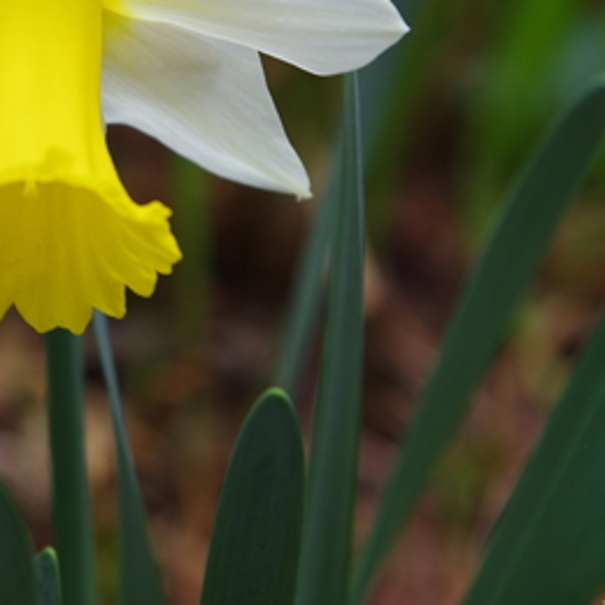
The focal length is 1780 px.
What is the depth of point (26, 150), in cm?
17.5
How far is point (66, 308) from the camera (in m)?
0.18
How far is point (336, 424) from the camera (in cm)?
20.4
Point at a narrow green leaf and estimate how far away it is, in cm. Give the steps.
Position in the image: (489, 312)
Opposite edges: (354, 596), (601, 80)
Size in the image = √((601 − 354)² + (596 − 80)²) = 572 px
Actual size ≈ 7.0 cm
Distance = focal length × actual size ÷ size in the image = 1780 × 7.0 ÷ 572 = 21.8 cm
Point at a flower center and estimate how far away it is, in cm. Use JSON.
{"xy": [33, 173], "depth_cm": 17.5}
